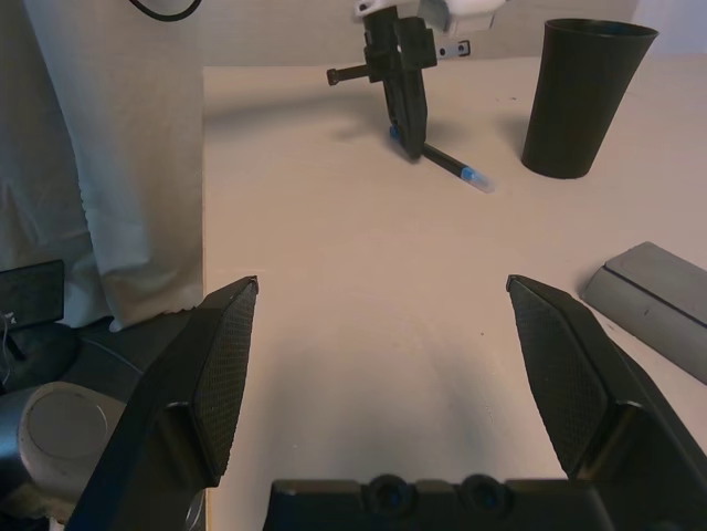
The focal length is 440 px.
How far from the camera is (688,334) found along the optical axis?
223 mm

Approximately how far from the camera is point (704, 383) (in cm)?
22.6

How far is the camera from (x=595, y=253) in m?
0.309

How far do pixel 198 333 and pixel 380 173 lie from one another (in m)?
0.318

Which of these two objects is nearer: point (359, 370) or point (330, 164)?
point (359, 370)

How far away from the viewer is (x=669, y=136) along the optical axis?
479 mm

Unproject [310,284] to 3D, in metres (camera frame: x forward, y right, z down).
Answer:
(0.274, -0.023, 0.012)

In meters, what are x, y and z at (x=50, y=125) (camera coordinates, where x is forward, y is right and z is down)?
(0.861, -0.595, -0.279)

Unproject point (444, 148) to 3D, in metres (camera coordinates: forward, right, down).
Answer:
(0.437, 0.098, -0.117)

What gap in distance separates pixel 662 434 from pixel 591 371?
0.015 meters

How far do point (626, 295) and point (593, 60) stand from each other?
197 mm

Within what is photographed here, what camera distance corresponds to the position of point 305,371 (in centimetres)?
22.4

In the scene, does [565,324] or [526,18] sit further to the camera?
[526,18]

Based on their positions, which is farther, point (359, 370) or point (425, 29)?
point (425, 29)

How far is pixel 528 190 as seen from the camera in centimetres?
37.7

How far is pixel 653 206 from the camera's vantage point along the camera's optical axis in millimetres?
362

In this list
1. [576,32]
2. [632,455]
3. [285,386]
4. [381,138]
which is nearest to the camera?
[632,455]

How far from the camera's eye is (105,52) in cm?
76.9

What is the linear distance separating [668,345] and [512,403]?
0.318 feet

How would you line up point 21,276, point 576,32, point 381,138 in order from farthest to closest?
1. point 21,276
2. point 381,138
3. point 576,32

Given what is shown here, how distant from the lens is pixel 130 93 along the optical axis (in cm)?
82.4

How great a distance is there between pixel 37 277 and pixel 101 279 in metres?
0.129

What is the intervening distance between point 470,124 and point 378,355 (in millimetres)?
350
